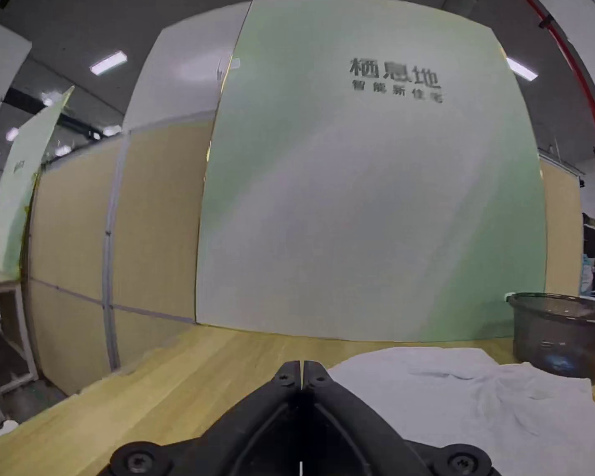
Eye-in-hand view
depth from camera for the spot at (148,78)
Answer: 75.3 centimeters
Which one's nearer, the spot at (443,357) or the spot at (363,273)?
Answer: the spot at (443,357)
Depth reading at the spot at (126,286)?
Answer: 66.2 centimeters
camera to the spot at (449,384) distance pls
Answer: 31.3 centimeters
